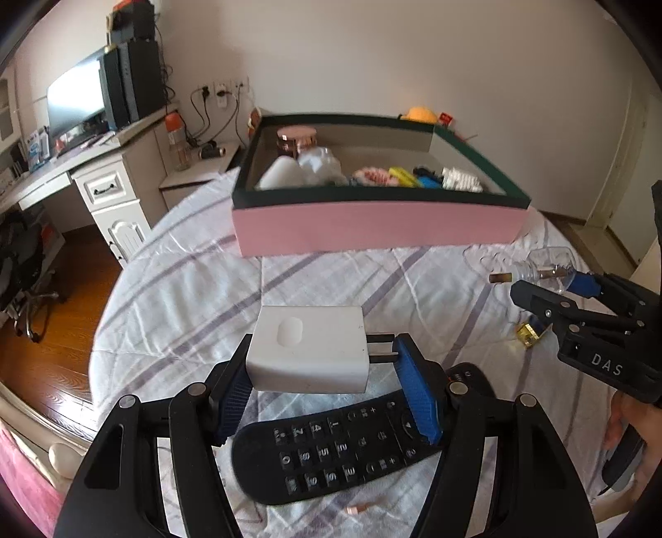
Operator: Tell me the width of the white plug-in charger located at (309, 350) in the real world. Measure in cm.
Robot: Around 5 cm.
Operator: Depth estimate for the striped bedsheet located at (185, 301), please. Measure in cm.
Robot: Around 16 cm.
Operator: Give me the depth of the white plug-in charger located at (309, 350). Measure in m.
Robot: Around 0.10 m.
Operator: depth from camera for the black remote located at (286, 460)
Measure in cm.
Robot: Around 9 cm.
